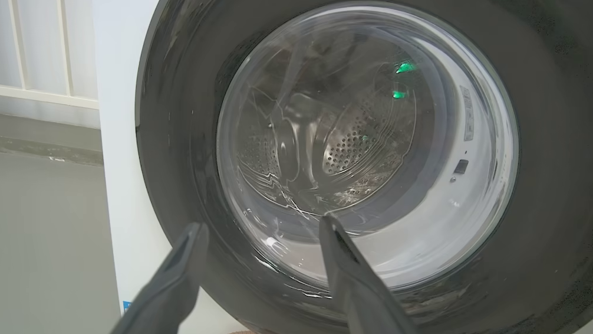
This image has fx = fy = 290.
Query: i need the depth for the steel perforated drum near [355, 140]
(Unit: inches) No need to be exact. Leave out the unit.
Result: 16
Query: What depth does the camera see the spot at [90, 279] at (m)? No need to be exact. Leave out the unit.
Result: 0.60
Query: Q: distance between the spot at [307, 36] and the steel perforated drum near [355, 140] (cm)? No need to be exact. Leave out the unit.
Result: 15
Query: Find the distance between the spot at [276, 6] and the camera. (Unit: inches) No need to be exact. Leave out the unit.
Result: 11
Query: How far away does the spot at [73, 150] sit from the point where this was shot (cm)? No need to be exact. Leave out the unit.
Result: 97
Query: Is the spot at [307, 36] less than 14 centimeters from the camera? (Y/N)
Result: N
